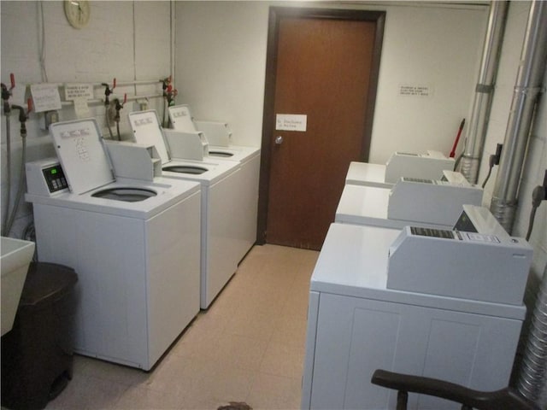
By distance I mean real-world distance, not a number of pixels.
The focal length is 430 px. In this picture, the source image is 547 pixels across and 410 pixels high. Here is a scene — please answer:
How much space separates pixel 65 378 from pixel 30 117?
1371mm

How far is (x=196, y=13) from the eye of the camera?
3672mm

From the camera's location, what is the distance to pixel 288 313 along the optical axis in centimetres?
294

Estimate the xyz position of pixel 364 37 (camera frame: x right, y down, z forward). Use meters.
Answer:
(0.73, -1.35, 3.44)

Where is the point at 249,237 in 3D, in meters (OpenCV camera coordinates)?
(-0.21, 0.29, 3.82)

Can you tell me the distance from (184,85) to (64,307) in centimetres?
240

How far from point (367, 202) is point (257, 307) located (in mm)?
1135

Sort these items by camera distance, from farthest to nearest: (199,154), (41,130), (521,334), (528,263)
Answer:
1. (199,154)
2. (41,130)
3. (521,334)
4. (528,263)

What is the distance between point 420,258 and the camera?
1.40 metres

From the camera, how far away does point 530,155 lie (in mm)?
1846

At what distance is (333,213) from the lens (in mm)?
3893

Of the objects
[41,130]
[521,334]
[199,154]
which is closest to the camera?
[521,334]

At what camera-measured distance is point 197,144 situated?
3.14 m

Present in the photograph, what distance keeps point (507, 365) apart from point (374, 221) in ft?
2.87

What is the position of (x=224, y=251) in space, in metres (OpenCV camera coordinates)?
(-0.36, 0.34, 3.11)

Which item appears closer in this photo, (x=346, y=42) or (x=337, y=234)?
(x=337, y=234)

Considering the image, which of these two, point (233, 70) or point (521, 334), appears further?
point (233, 70)

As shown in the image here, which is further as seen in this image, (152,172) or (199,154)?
(199,154)

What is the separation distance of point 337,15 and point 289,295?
2.22 metres

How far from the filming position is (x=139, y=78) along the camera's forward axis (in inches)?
129

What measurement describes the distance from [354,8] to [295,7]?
470 mm

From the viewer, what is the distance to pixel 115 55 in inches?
116

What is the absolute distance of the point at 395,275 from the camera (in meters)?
1.43
